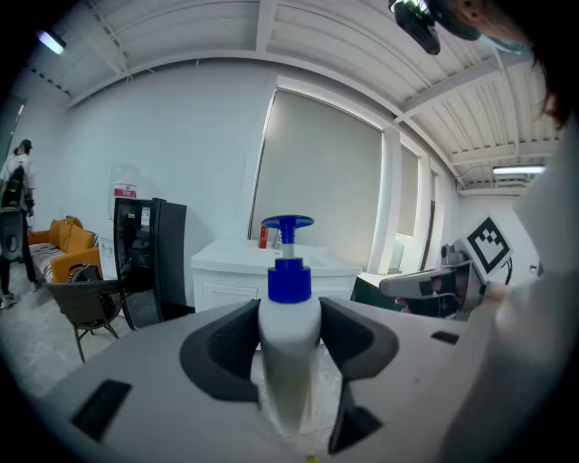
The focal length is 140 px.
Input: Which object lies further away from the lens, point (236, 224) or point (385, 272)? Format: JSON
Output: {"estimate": "point (385, 272)"}
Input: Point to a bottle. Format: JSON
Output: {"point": [290, 348]}
